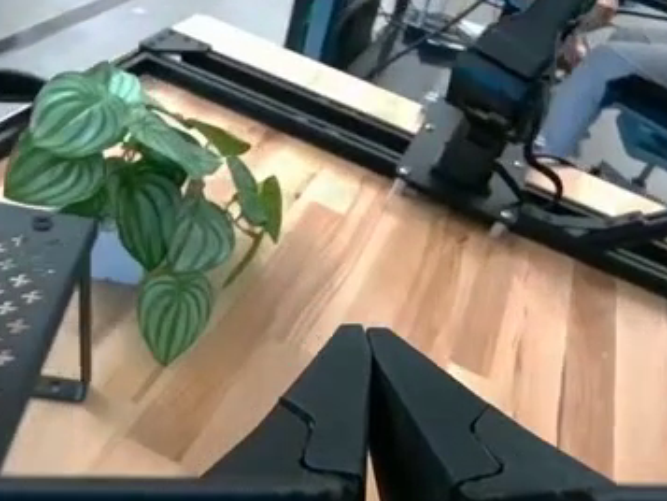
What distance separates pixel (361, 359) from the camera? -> I'd estimate 9.1 cm.
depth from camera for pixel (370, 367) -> About 8.9 cm from the camera.
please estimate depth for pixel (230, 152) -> Somewhere near 48.6 cm.
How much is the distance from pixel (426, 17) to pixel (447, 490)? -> That's roughly 278.9 cm.
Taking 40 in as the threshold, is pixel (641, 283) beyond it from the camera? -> no
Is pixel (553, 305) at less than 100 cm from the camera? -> yes
